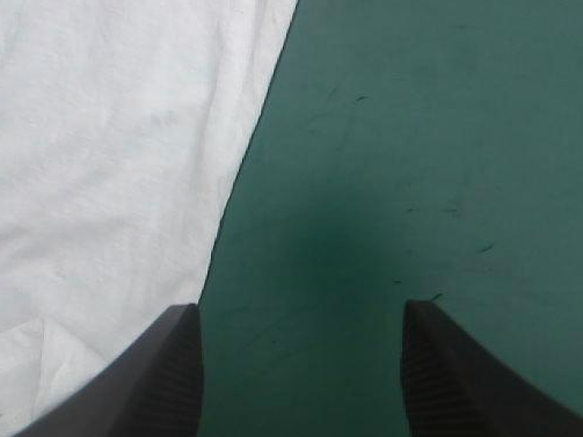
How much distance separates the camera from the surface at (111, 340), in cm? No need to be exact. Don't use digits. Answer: Twenty-eight centimetres.
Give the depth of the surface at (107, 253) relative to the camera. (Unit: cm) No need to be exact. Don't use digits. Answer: Twenty-eight centimetres.
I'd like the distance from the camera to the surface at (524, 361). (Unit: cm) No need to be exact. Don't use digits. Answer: Twenty-seven centimetres.
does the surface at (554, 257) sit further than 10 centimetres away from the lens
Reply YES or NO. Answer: YES.
